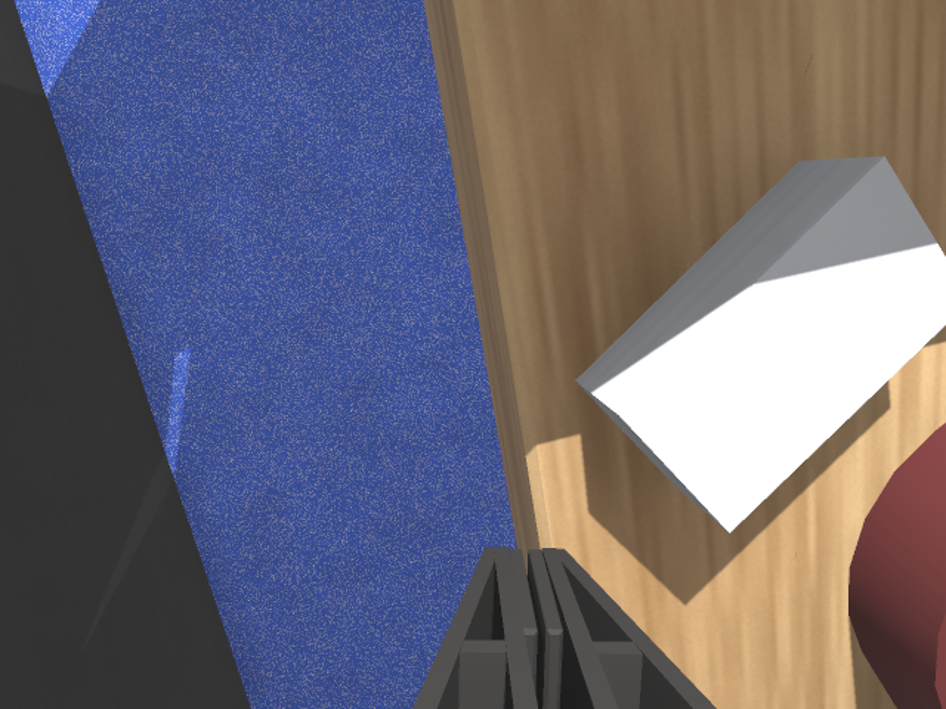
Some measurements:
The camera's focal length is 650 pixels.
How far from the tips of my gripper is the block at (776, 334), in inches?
Estimated at 2.4 in.
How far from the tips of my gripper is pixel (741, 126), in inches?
Estimated at 3.6 in.
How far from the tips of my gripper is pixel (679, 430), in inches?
Estimated at 1.5 in.
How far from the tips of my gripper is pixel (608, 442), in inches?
Estimated at 1.7 in.
